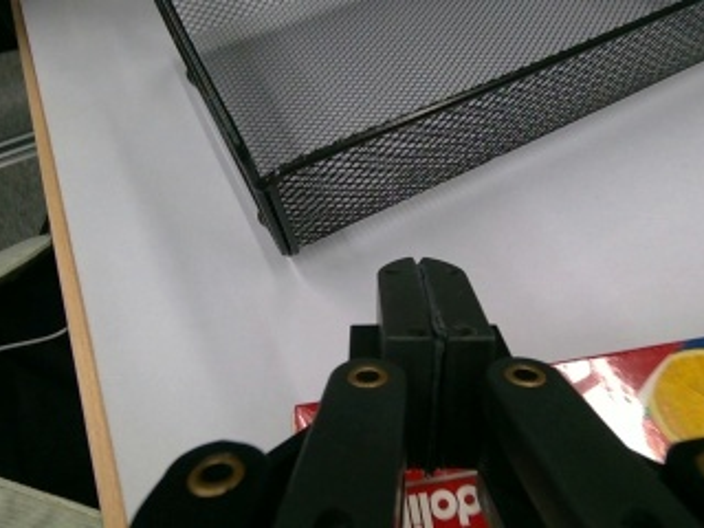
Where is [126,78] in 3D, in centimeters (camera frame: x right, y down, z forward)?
(-12.9, -10.7, 28.0)

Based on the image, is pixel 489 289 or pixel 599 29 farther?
pixel 599 29

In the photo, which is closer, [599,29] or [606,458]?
[606,458]

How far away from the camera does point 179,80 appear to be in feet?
0.909

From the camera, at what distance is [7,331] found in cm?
27.7

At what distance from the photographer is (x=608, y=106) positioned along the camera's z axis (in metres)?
0.236

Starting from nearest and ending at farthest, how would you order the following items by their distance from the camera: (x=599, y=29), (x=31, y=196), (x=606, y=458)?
1. (x=606, y=458)
2. (x=599, y=29)
3. (x=31, y=196)

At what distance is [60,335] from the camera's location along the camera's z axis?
0.282 m

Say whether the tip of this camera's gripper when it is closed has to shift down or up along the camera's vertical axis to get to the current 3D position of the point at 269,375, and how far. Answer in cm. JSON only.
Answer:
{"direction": "down", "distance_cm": 3.7}

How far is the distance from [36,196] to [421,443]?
1.322 metres

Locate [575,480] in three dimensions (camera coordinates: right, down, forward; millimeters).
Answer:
(24, 24, 50)

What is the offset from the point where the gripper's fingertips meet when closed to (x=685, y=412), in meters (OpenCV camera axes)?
(0.070, 0.031, 0.005)

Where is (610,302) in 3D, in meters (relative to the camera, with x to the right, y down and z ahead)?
(0.104, 0.016, 0.186)

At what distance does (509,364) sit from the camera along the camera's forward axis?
73 millimetres

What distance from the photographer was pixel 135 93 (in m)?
0.273

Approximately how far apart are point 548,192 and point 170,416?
0.606ft

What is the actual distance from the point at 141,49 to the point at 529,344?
27.4cm

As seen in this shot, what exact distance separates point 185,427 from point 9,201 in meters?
1.237

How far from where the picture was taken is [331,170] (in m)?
0.167

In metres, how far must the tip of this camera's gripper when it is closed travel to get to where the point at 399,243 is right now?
0.099

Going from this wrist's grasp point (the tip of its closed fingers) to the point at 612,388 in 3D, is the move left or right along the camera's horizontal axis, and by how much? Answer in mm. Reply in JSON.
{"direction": "right", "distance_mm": 53}

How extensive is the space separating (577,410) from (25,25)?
38.6cm

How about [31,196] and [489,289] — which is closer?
[489,289]

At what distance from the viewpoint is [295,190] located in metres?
0.167

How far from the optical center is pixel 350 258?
208 millimetres

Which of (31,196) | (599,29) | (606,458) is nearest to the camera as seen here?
(606,458)

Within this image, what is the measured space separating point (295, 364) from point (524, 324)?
0.299 feet
